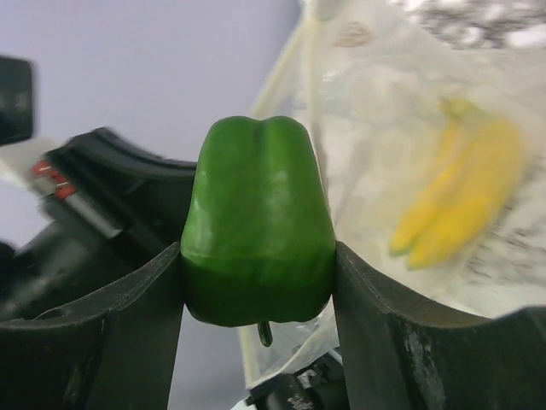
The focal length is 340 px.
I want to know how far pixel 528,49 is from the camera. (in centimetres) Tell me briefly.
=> I'd estimate 28.2 centimeters.
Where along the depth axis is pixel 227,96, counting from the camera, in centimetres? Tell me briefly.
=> Maybe 61.1 centimeters.
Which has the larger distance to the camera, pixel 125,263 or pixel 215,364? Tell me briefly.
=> It's pixel 215,364.
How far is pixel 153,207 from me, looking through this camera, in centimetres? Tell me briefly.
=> Maybe 18.4 centimeters.
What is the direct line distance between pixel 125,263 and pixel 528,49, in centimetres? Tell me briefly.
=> Approximately 35.4 centimeters.
